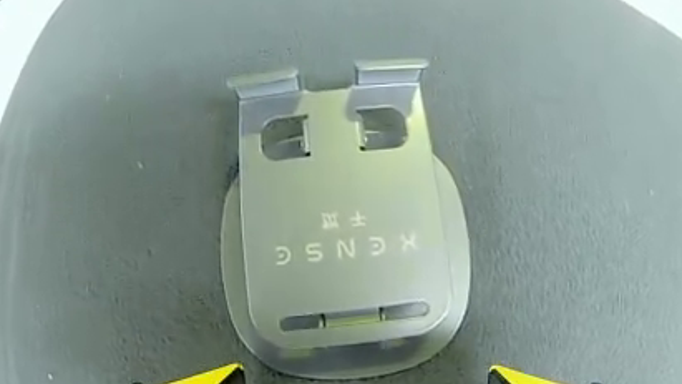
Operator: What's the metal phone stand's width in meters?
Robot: approximately 0.084 meters
